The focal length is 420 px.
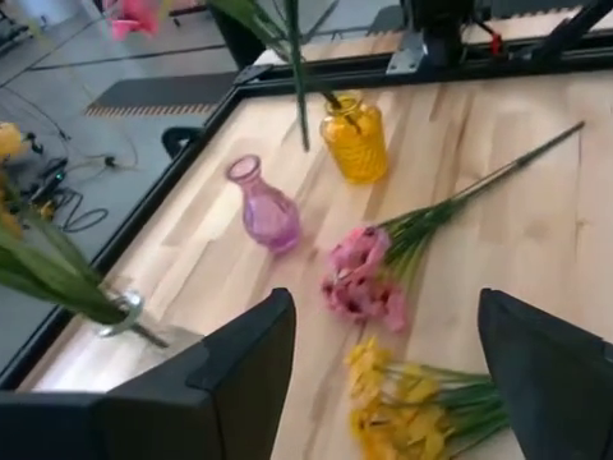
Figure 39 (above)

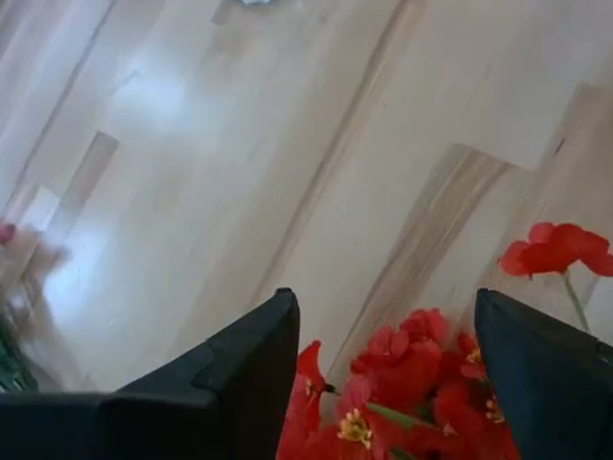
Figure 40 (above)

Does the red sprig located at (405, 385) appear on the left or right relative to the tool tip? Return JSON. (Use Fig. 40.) {"value": "right"}
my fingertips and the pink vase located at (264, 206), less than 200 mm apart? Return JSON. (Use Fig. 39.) {"value": false}
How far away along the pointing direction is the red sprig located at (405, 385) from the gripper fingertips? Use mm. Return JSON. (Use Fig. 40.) {"value_mm": 35}
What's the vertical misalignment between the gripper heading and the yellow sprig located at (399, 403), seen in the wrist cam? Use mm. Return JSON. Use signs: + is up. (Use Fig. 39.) {"up_mm": -160}
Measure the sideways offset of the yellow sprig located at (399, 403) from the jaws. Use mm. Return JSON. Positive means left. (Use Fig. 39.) {"left_mm": -24}
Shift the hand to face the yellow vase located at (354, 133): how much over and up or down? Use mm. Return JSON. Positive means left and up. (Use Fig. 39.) {"left_mm": 8, "up_mm": 2}
